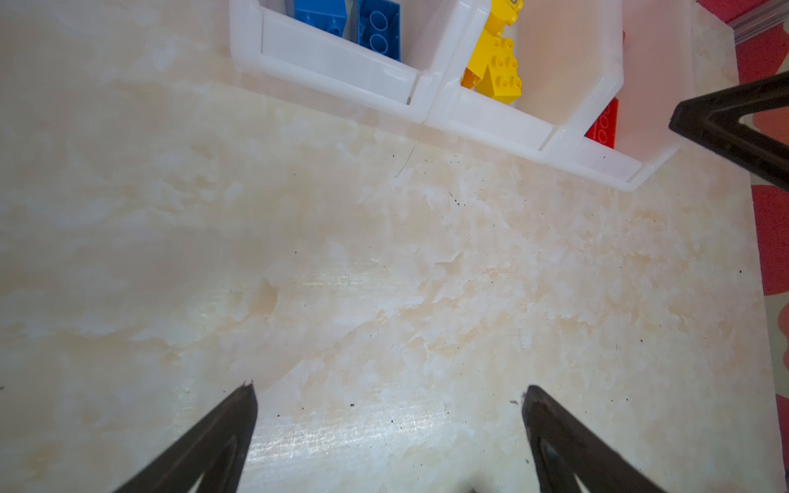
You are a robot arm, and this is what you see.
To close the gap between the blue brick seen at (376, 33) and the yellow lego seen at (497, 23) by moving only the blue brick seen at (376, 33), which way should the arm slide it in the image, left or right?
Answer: right
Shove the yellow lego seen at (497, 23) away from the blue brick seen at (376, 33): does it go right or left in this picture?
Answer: right
